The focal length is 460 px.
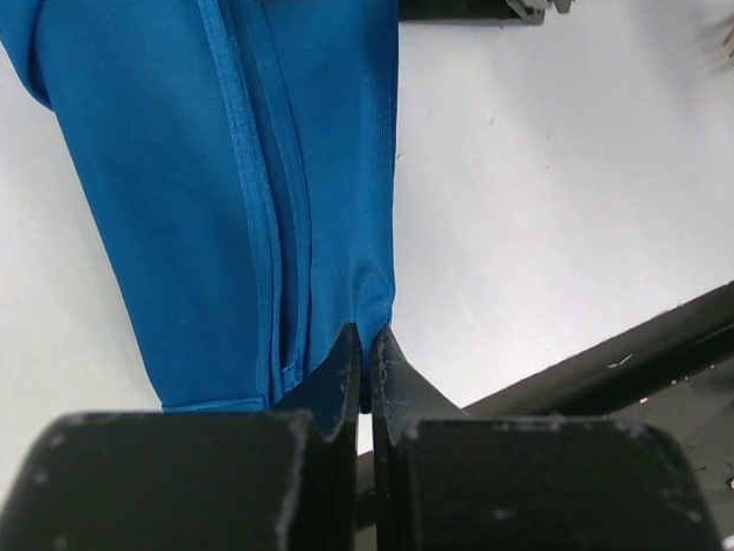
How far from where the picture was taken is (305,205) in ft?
0.648

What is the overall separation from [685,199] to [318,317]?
0.201 metres

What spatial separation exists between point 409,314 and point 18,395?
0.630 feet

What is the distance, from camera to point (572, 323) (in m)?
0.244

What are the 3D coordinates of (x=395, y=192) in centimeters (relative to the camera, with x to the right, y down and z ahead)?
(1.3, -4.0, 21.7)

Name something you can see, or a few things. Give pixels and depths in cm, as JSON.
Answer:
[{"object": "cloth", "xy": [228, 170], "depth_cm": 19.2}]

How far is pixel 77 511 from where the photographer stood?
3.0cm

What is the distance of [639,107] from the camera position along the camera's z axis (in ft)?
0.727

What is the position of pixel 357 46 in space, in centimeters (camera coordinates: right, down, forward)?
(-0.4, -9.1, 18.0)

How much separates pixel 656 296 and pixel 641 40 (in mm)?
131

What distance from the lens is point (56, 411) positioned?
0.220 meters

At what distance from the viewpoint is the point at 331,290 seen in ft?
0.632

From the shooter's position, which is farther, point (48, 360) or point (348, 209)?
point (48, 360)

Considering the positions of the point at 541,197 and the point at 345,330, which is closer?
the point at 345,330

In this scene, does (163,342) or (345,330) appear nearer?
(345,330)

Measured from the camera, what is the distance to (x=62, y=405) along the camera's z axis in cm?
22.0

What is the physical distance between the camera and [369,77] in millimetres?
181

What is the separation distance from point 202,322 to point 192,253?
3.2 centimetres
